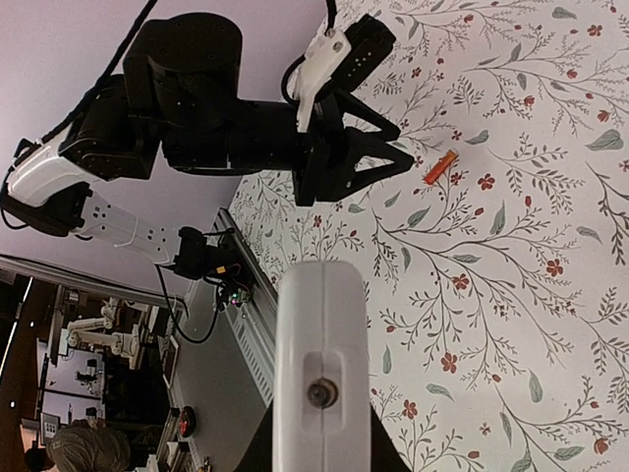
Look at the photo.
**What distance separates the spot at pixel 55,383 from the spot at pixel 50,62? In cm, please.**
404.0 centimetres.

**If I'm looking through this camera, how far away is the spot at pixel 55,383? In cm, please.**
284.9 centimetres.

**Please report the distance between the lens and the spot at pixel 119,383. In cm, please.**
328.8 centimetres.

**I'd like the distance from the camera to the spot at pixel 50,62. In cm, please.**
48.7 centimetres.

